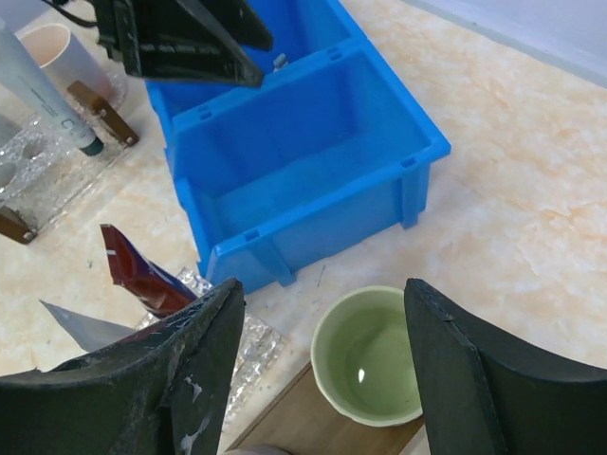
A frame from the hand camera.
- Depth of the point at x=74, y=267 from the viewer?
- About 490 mm.
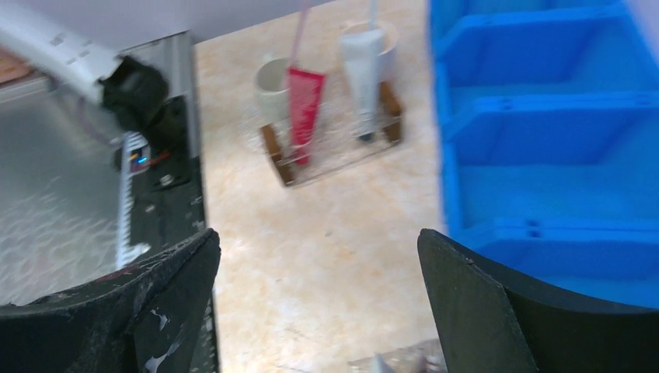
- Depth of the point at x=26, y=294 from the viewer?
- About 465 mm.
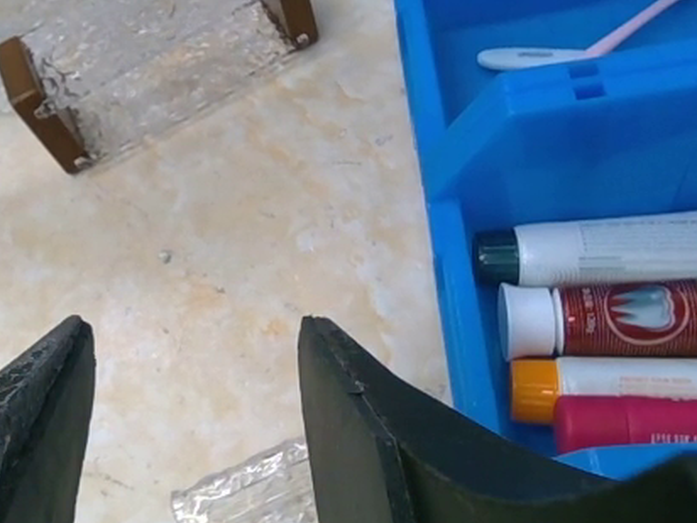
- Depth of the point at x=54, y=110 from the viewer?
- About 407 mm.
